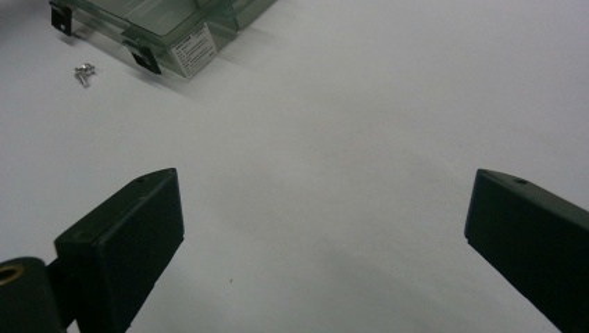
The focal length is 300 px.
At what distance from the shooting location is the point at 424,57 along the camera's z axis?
8.74 inches

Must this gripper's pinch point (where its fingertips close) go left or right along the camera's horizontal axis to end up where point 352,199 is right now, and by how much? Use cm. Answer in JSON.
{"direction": "right", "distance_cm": 2.5}

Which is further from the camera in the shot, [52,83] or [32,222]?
[52,83]

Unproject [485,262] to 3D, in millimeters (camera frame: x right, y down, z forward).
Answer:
(96, 48, 150)

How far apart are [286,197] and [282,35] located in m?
0.148

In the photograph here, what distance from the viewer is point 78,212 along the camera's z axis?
0.195 meters

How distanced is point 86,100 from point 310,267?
0.739 feet

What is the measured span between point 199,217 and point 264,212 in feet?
0.132

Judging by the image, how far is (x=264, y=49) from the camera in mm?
248

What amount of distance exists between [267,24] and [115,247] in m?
0.247

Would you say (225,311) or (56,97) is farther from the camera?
(56,97)

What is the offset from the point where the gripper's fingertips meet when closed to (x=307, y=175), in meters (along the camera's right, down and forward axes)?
(0.000, -0.001, 0.075)

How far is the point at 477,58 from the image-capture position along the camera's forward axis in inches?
8.46

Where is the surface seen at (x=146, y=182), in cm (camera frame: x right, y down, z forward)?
(-4.0, 0.4, 8.1)

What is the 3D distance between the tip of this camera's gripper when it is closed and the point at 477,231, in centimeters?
5.2

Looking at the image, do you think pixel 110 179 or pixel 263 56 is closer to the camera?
pixel 110 179

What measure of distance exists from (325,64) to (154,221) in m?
0.190

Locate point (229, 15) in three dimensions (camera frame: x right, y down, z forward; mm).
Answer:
(-51, -119, 238)

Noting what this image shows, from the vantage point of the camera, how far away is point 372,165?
0.185 meters

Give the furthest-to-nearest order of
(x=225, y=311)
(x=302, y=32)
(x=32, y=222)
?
(x=302, y=32) > (x=32, y=222) > (x=225, y=311)

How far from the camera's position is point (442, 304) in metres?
0.144

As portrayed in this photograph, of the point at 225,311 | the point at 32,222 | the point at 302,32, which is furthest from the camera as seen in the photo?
the point at 302,32

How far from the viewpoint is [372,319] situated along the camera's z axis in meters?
0.145

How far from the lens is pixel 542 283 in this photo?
0.221 ft

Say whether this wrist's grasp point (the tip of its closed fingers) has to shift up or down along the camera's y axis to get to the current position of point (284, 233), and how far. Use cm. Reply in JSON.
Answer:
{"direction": "down", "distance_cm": 3.2}

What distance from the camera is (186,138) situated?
0.701 feet

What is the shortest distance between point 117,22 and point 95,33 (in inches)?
3.33
